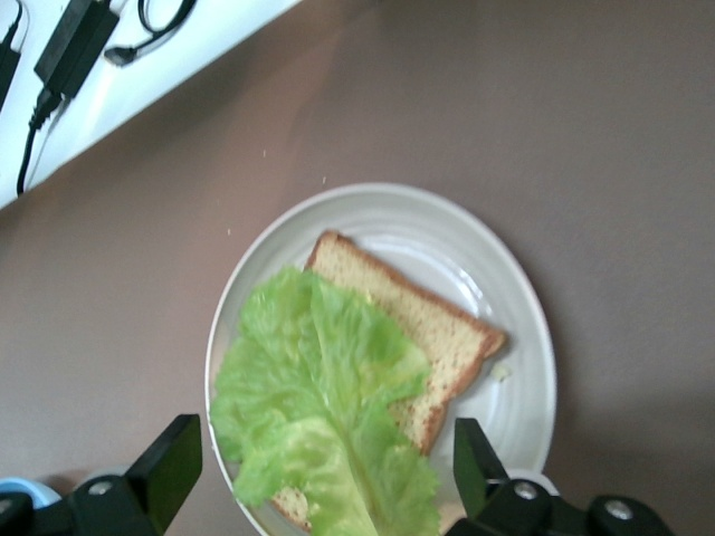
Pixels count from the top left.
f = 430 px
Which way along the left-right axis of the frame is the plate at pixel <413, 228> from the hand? Right.
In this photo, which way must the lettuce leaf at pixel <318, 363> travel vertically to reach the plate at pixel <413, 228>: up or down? Up.
